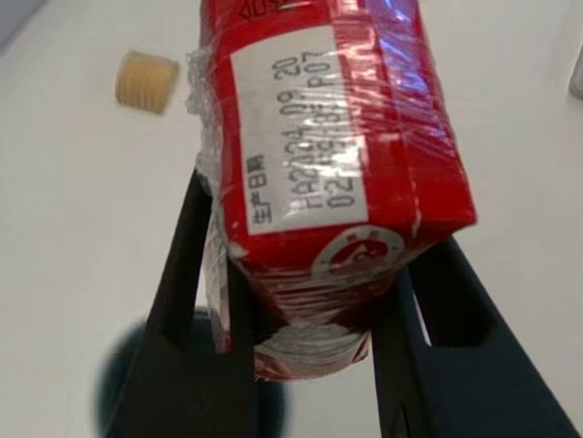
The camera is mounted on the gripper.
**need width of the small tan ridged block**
about 3.4 cm

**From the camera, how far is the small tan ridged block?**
about 38.2 cm

